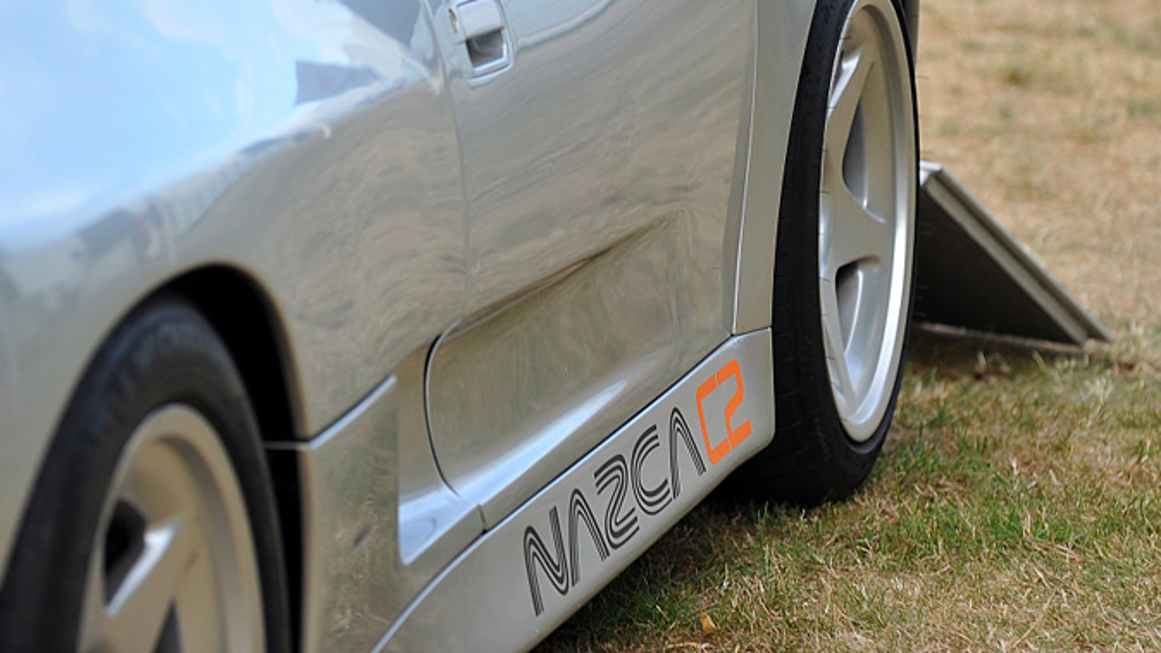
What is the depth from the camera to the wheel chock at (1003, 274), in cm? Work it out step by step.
Opposite edges: (922, 162), (1103, 343)
Actual size across the line of sight ≈ 38.8 cm
Apparent size = √((1103 - 922)² + (343 - 162)²) = 256 px
Focal length ≈ 4290 px
Distance = focal length · actual size / apparent size = 4290 · 38.8 / 256 = 650.2 cm
